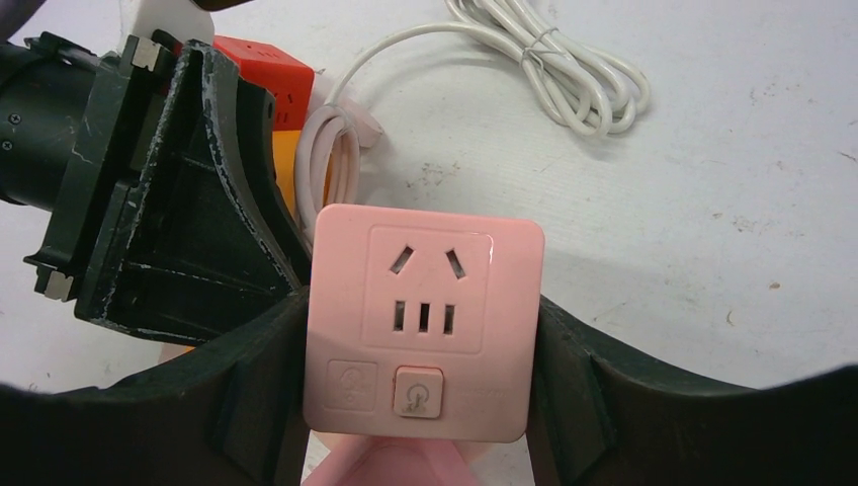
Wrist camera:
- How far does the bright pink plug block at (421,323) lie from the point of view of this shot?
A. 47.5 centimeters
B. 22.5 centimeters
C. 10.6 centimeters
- C. 10.6 centimeters
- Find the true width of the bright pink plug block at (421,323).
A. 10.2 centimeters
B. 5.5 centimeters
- B. 5.5 centimeters
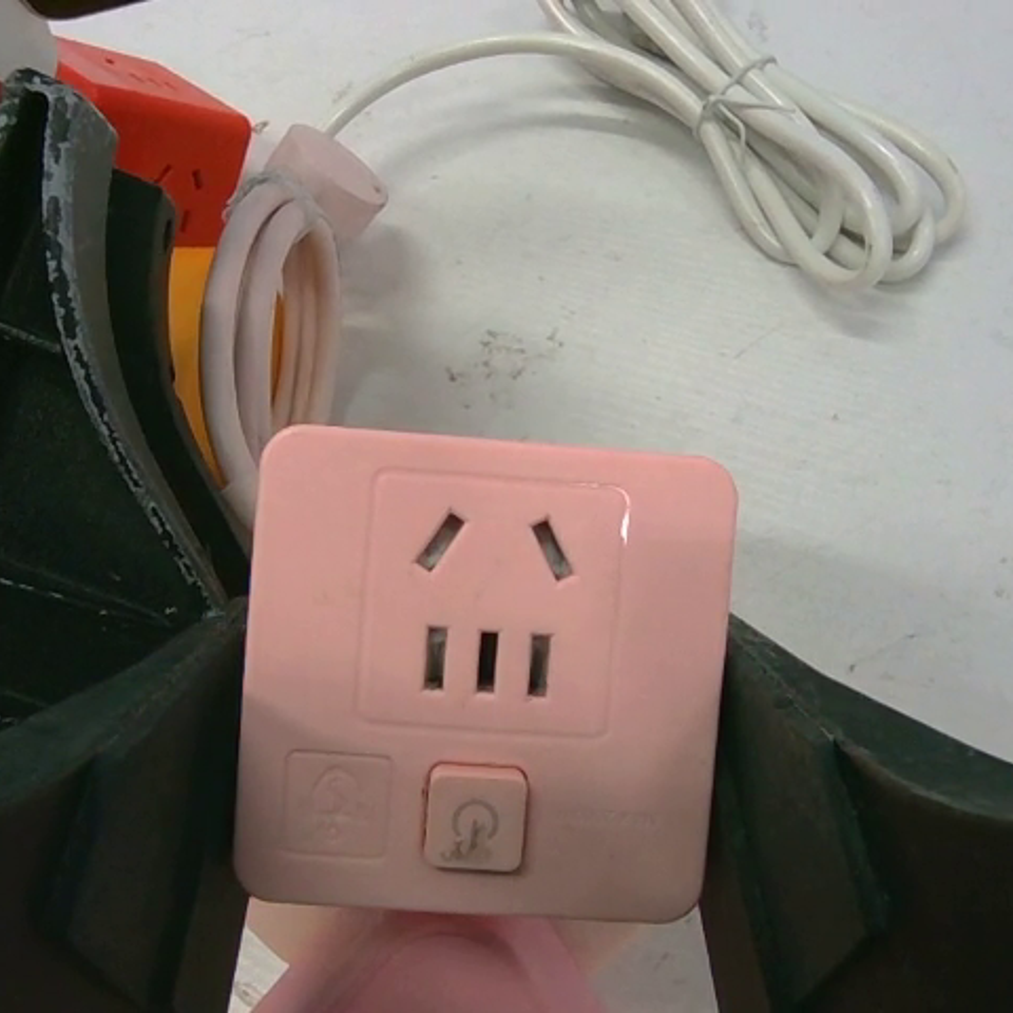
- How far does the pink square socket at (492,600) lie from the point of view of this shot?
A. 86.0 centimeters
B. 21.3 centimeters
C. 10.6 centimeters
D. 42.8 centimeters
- C. 10.6 centimeters
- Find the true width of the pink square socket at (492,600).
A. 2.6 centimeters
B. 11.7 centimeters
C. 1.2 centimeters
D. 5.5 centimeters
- D. 5.5 centimeters
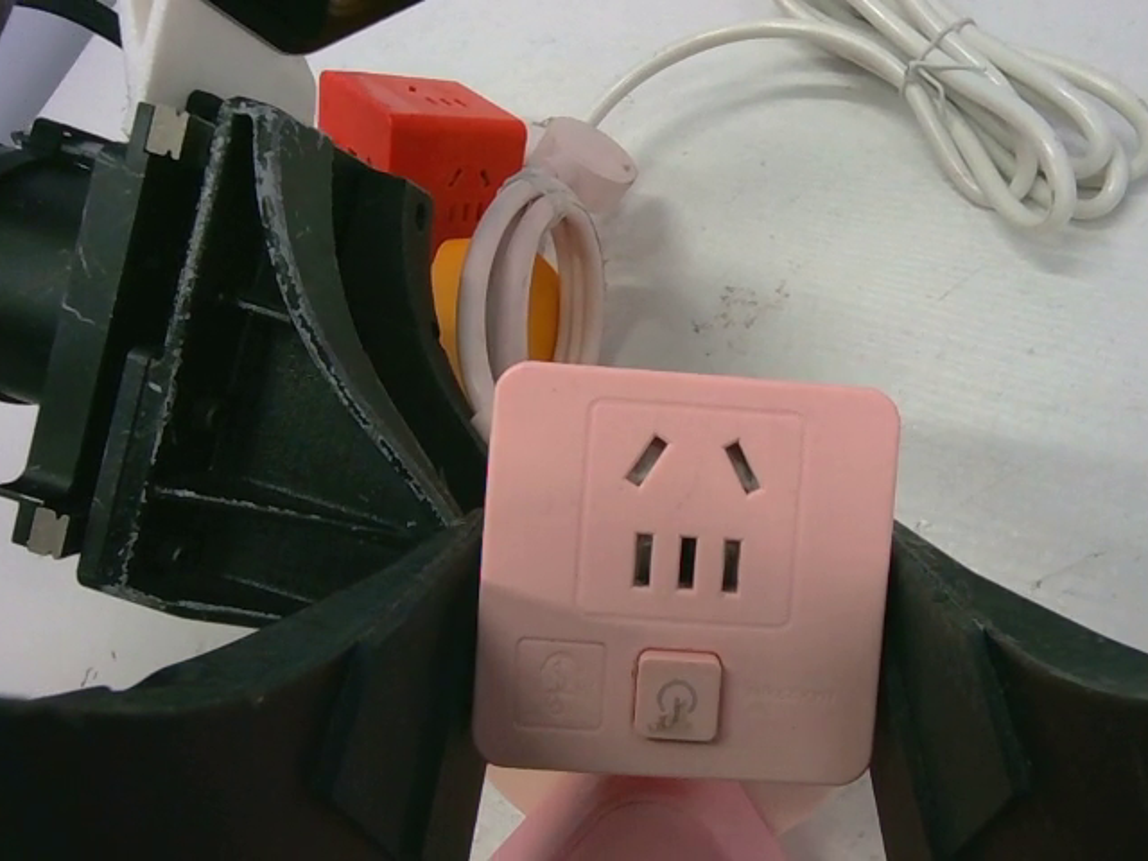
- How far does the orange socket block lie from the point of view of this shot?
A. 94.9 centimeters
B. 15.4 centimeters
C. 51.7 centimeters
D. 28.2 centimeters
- D. 28.2 centimeters
